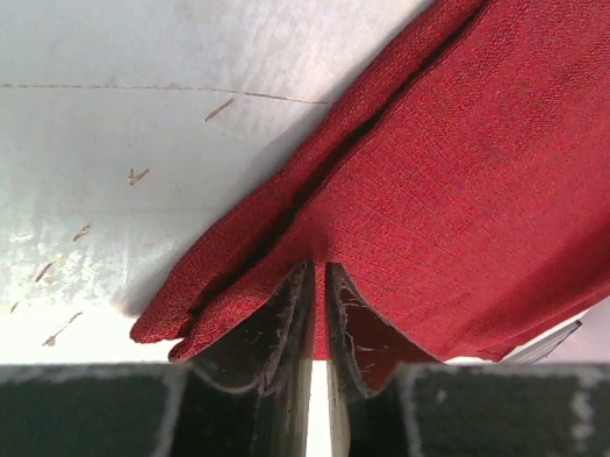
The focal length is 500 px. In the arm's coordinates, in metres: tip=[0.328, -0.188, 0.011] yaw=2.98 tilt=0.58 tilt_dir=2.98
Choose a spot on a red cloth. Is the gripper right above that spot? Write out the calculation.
Red cloth: at (506, 175)
Going straight down, the gripper lands at: (309, 266)
Error right in the picture ~ 0.087 m
Error up in the picture ~ -0.009 m, ignoring height (the point only appears above the landing spot because of the viewpoint)
Picture right, in the arm's axes = (cos(yaw), sin(yaw)) = (cos(2.98), sin(2.98)) = (-0.987, 0.161)
Picture up, in the arm's axes = (-sin(yaw), cos(yaw)) = (-0.161, -0.987)
Move = error right * picture right + error up * picture up = 0.087 * (-0.987, 0.161) + (-0.009) * (-0.161, -0.987) = (-0.084, 0.023) m
Target = tip + move = (0.328, -0.188) + (-0.084, 0.023) = (0.244, -0.165) m
Length of the move = sqrt((-0.084)**2 + 0.023**2) = 0.087 m
Lined up (within 0.02 m)? 0.087 >= 0.02, so no
